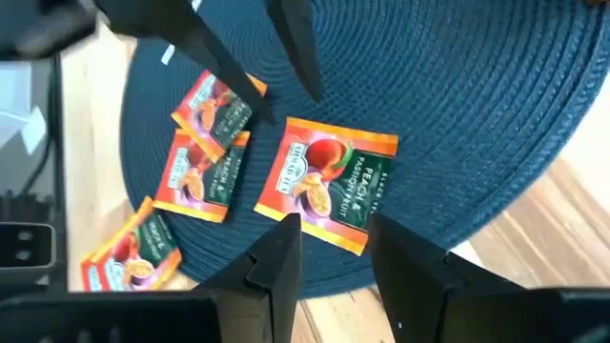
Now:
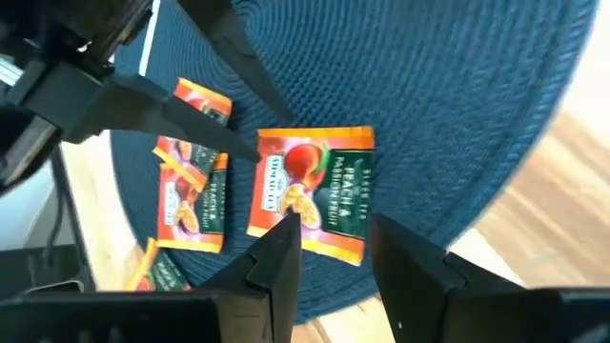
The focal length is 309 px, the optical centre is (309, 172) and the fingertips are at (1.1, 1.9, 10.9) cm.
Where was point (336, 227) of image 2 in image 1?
[345, 218]
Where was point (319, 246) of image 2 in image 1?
[325, 233]
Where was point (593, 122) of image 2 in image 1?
[583, 172]
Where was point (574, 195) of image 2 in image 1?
[558, 228]
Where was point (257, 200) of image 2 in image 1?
[272, 181]
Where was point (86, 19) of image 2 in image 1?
out of view
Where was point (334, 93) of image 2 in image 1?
[366, 102]
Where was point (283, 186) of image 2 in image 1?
[301, 172]
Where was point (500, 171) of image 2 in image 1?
[503, 198]
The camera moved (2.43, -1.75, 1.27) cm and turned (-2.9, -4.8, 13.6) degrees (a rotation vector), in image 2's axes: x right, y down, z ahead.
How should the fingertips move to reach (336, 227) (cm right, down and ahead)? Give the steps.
In image 1: (345, 218)
Lens distortion: small
Without the rotation = (345, 218) rotated by (2.9, 4.8, -13.6) degrees = (379, 190)
Disparity in x = 379 − 336 = 43 px
Pixels from centre = 379 − 309 = 70 px
Depth = (focal length × move right − pixels from centre × move ahead) / disparity = (309 × 2.43 − 70 × 1.27) / 43 = (750.87 − 88.9) / 43 = 661.97 / 43 = 15.4 cm
Right of the camera = (x − centre x) × depth / focal length = (336 − 309) × 15.4 / 309 = 1.3 cm
Down from the camera = (y − centre y) × depth / focal length = (227 − 172) × 15.4 / 309 = 2.7 cm
Offset = (right, down, depth) − fingertips = (1.3, 2.7, 15.4) − (1.1, 1.9, 10.9) = (0.2, 0.8, 4.5) cm
Between the fingers? no
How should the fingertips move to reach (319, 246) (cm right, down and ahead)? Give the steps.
In image 1: (325, 233)
Lens distortion: small
Without the rotation = (325, 233) rotated by (2.9, 4.8, -13.6) degrees = (363, 209)
Disparity in x = 363 − 319 = 44 px
Pixels from centre = 363 − 309 = 54 px
Depth = (focal length × move right − pixels from centre × move ahead) / disparity = (309 × 2.43 − 54 × 1.27) / 44 = (750.87 − 68.58) / 44 = 682.29 / 44 = 15.5 cm
Right of the camera = (x − centre x) × depth / focal length = (319 − 309) × 15.5 / 309 = 0.5 cm
Down from the camera = (y − centre y) × depth / focal length = (246 − 172) × 15.5 / 309 = 3.7 cm
Offset = (right, down, depth) − fingertips = (0.5, 3.7, 15.5) − (1.1, 1.9, 10.9) = (-0.6, 1.8, 4.6) cm
Between the fingers? no
